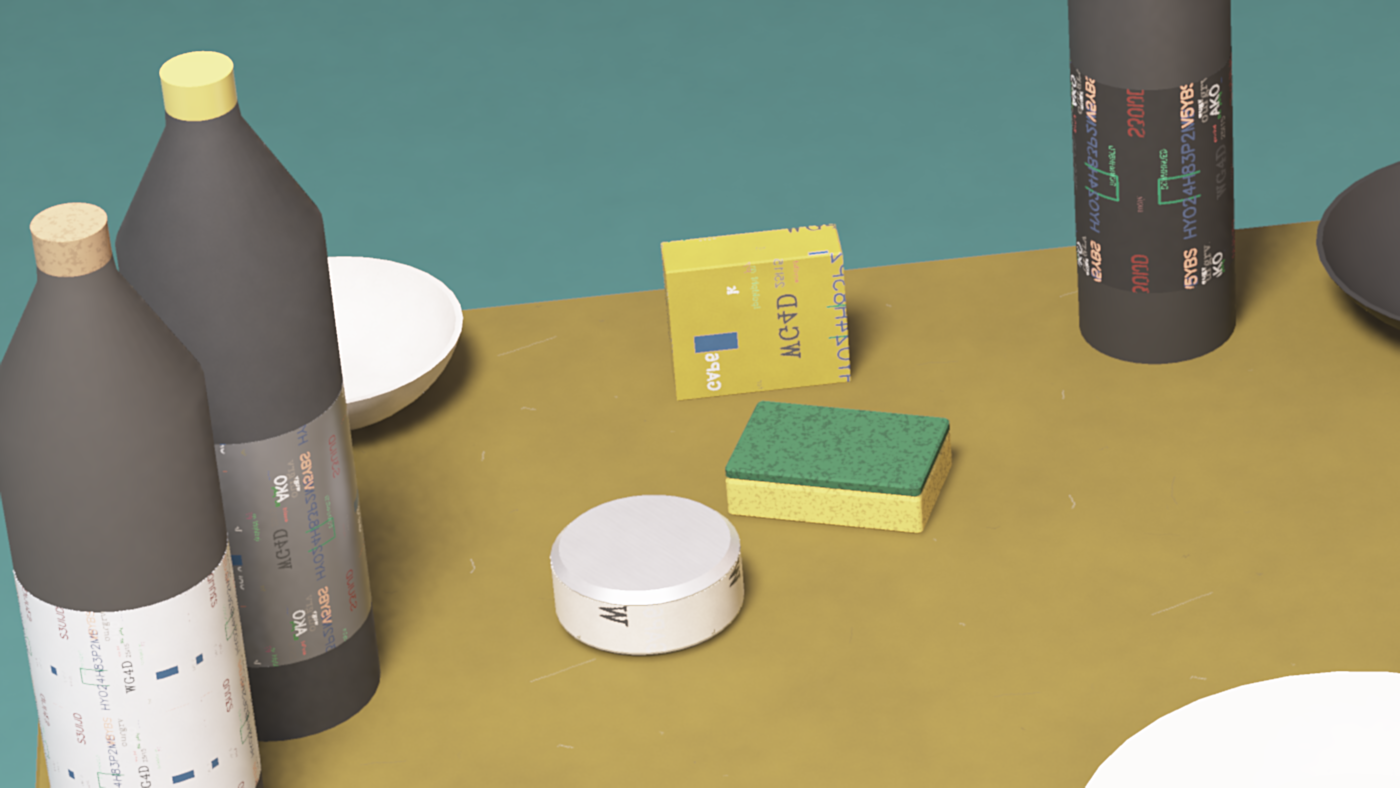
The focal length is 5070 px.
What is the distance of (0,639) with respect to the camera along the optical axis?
11.088 feet

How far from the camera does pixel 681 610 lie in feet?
7.35

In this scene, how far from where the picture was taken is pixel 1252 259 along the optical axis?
98.63 inches

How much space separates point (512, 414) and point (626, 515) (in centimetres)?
16.2

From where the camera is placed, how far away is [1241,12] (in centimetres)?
399.9

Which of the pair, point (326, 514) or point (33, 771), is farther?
point (33, 771)

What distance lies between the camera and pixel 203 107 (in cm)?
208.4

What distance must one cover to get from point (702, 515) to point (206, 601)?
0.30 meters

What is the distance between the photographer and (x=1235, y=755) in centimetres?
214.3

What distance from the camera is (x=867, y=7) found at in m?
4.05

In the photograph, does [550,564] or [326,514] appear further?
[550,564]

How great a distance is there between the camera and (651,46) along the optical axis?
4.02 metres

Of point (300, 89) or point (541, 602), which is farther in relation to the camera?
point (300, 89)

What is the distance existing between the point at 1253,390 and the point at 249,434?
0.53 m

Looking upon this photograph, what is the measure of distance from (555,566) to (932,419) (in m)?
0.20

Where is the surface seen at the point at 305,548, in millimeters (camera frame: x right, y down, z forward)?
(-169, 66, 2173)

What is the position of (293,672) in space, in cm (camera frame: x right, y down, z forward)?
(-17.6, 12.1, 220.1)
